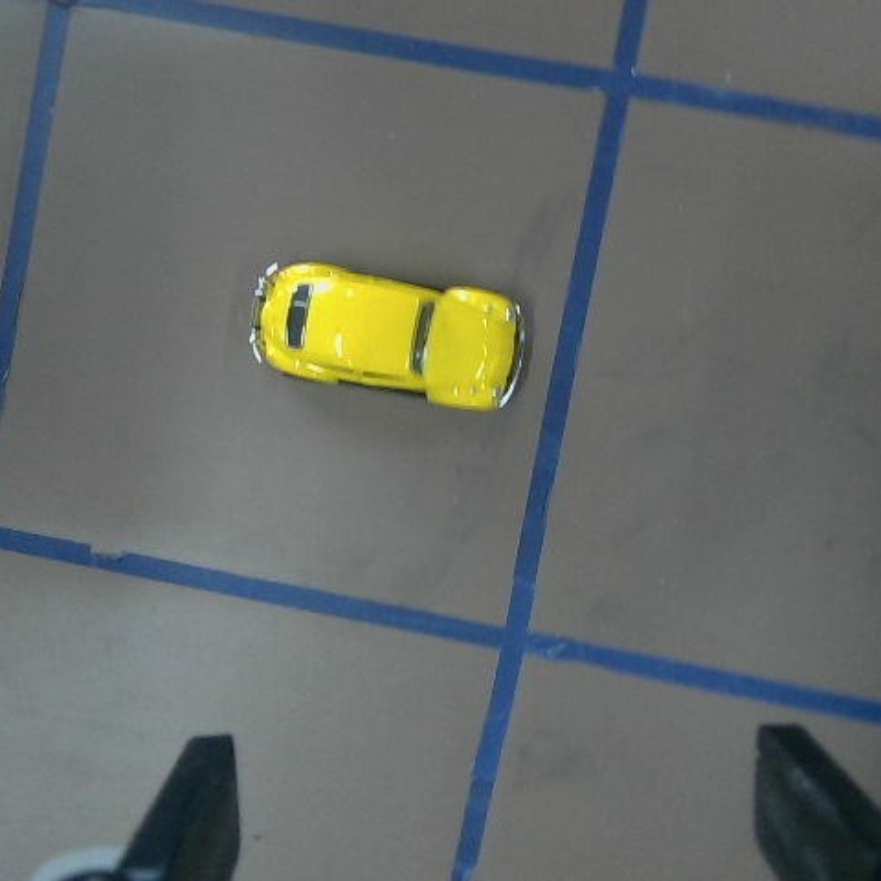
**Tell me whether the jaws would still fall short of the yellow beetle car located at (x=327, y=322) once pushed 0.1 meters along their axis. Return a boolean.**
true

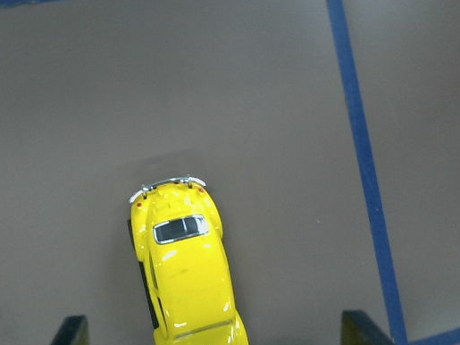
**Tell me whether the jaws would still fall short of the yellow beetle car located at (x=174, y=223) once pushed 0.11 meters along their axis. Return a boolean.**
false

